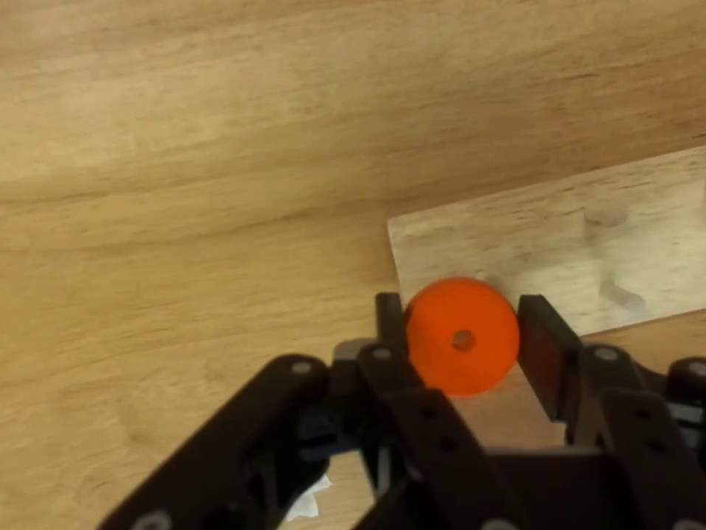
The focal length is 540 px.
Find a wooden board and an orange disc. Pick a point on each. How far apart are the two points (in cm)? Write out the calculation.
Wooden board: at (515, 238), depth ~ 18.0 cm
Orange disc: at (462, 332), depth ~ 16.6 cm
Difference in the image plane ~ 3.6 cm
Depth difference = 18.0 - 16.6 = 1.4 cm
Total distance = sqrt(difference in the image plane**2 + depth difference**2) = sqrt(3.6**2 + 1.4**2) = 3.9 cm
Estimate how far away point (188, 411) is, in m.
0.200
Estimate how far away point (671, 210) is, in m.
0.178
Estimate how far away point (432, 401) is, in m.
0.099
